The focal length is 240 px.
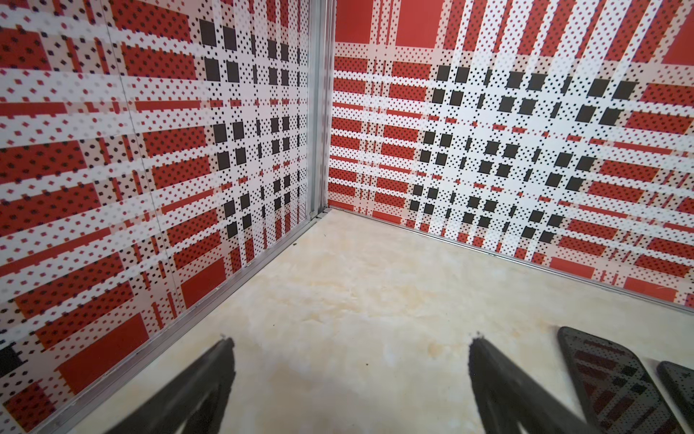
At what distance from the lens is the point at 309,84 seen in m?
0.470

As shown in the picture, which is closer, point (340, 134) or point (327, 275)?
point (327, 275)

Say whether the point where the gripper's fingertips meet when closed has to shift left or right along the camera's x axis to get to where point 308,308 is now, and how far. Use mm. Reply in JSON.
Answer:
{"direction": "left", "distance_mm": 51}

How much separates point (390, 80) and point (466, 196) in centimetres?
25.7

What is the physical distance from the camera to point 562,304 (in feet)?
1.151

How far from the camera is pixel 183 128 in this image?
0.275 metres

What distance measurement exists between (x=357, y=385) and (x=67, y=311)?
269 mm

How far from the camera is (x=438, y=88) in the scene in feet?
1.413

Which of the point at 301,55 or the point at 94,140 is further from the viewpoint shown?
the point at 301,55

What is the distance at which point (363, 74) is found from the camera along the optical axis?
1.523ft

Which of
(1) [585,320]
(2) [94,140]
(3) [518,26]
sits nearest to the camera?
(2) [94,140]

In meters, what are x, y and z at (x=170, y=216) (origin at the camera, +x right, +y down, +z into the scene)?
(-0.212, 0.002, 0.285)

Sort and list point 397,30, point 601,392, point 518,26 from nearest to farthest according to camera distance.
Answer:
1. point 601,392
2. point 518,26
3. point 397,30

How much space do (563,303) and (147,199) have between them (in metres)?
0.548

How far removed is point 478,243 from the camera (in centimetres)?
51.2

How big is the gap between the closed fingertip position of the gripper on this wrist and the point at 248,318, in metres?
0.226

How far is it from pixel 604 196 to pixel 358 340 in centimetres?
46.7

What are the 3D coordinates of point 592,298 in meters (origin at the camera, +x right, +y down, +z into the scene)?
(0.365, 0.118, 0.368)

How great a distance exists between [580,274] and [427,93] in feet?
1.417

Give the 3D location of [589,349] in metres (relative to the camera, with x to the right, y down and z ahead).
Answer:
(0.279, 0.147, 0.284)

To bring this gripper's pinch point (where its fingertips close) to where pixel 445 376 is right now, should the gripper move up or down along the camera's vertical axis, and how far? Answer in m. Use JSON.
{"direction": "down", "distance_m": 0.099}

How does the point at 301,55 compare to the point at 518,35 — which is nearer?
the point at 518,35

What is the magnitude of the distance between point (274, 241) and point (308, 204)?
0.124 m

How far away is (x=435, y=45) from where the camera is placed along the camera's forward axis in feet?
1.338

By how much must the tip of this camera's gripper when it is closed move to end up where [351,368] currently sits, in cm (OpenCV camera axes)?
(0.1, 9.0, 14.6)

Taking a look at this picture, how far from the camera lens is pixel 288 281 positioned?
1.100ft

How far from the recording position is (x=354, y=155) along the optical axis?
53.0cm
